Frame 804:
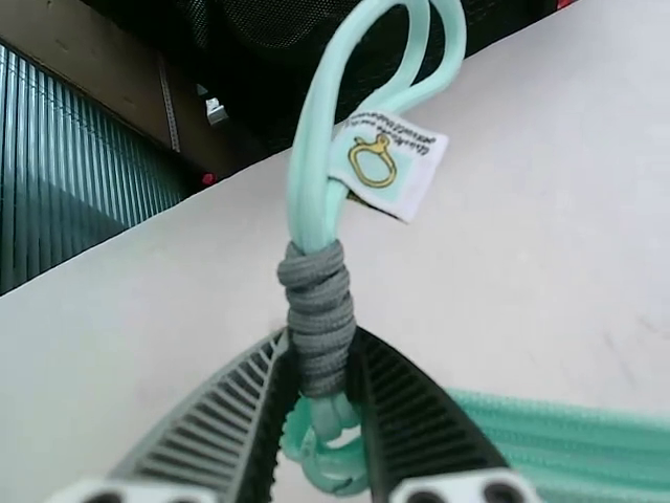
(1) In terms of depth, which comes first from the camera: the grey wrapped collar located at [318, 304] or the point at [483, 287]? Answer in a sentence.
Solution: Out of the grey wrapped collar located at [318, 304] and the point at [483, 287], closest to the camera is the grey wrapped collar located at [318, 304].
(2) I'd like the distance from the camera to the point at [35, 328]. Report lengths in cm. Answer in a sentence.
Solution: From where the picture was taken, the point at [35, 328] is about 45.3 centimetres away.
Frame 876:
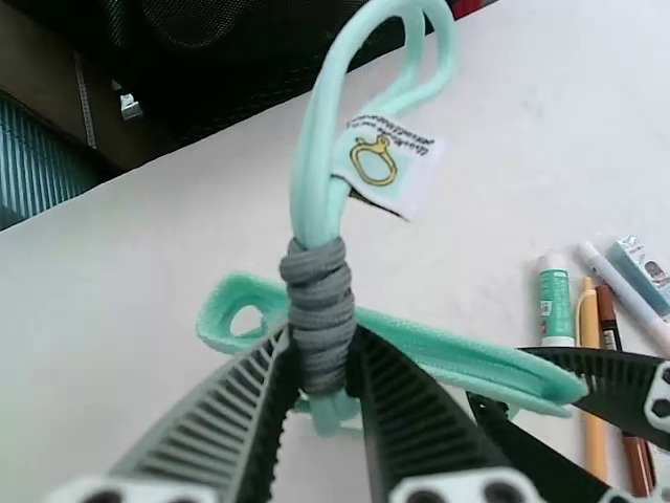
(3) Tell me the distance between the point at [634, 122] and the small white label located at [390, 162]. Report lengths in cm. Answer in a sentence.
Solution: The direct distance between the point at [634, 122] and the small white label located at [390, 162] works out to 37.8 centimetres.
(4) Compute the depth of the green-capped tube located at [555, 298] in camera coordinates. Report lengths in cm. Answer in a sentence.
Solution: Along the camera's viewing axis, the green-capped tube located at [555, 298] is 34.1 centimetres out.
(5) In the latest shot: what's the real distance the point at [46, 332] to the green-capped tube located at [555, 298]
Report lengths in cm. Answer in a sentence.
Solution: The real-world distance between the point at [46, 332] and the green-capped tube located at [555, 298] is approximately 43.8 centimetres.
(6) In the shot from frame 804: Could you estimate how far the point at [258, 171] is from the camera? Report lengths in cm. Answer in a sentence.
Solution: The distance between the lens and the point at [258, 171] is 43.5 centimetres.
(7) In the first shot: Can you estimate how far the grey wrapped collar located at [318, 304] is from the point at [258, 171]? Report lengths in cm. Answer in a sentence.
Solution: Going straight from the point at [258, 171] to the grey wrapped collar located at [318, 304] covers 34.0 centimetres.
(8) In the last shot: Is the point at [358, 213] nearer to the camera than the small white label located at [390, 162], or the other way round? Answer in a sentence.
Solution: Checking the small white label located at [390, 162] against the point at [358, 213], the one with less depth is the small white label located at [390, 162].
